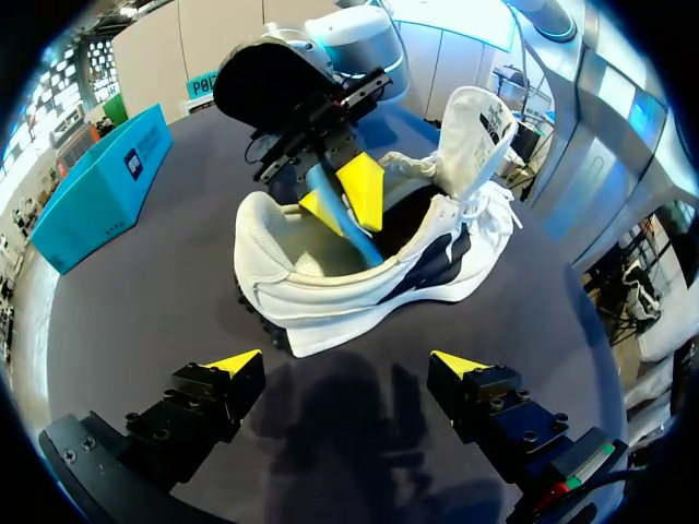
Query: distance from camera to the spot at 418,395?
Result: That's 16.2 centimetres.
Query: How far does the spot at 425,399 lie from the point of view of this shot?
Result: Around 16.0 centimetres.
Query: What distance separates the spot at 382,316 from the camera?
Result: It's roughly 19.2 centimetres from the lens.
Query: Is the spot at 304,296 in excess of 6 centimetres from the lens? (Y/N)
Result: Y
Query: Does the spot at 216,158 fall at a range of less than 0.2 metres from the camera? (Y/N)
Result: N
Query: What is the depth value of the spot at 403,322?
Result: About 19.7 centimetres.
